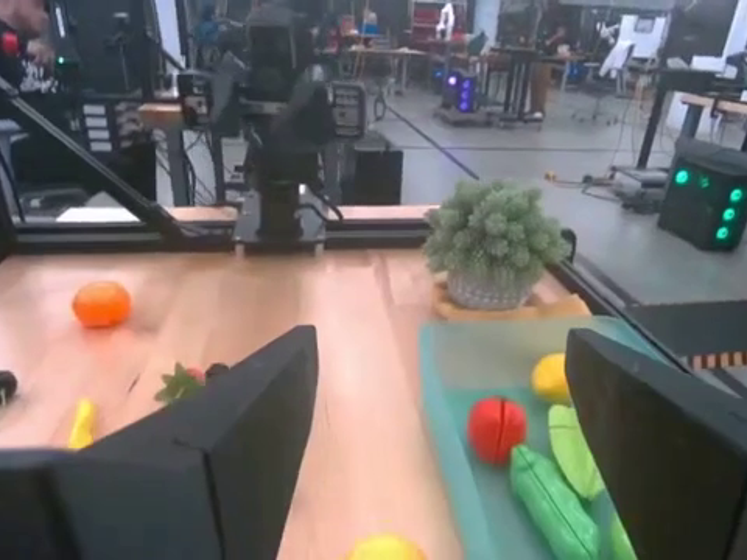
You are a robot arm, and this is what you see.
**Question:** Which side of the small yellow lemon-like toy at (89, 409) is the red fruit at (497, 417) on in the image, left or right?
**Answer:** right

**Question:** Getting the small yellow lemon-like toy at (89, 409) to the pale green ridged toy at (564, 521) means moving it which way on screen, right or left?
**Answer:** right

**Question:** The small yellow lemon-like toy at (89, 409) is the target. Which way does the yellow lemon at (550, 383) have to move in the image to reach it, right or left?
**Answer:** left

**Question:** Starting at the pale green ridged toy at (564, 521) in the picture, would you move down or up to reach the red fruit at (497, 417)?
**Answer:** up

**Question:** Starting at the pale green ridged toy at (564, 521) in the picture, would you move down or up to reach the yellow lemon at (550, 383)?
**Answer:** up

**Question:** robot gripper, reach the small yellow lemon-like toy at (89, 409): which vertical image direction?
**Answer:** down

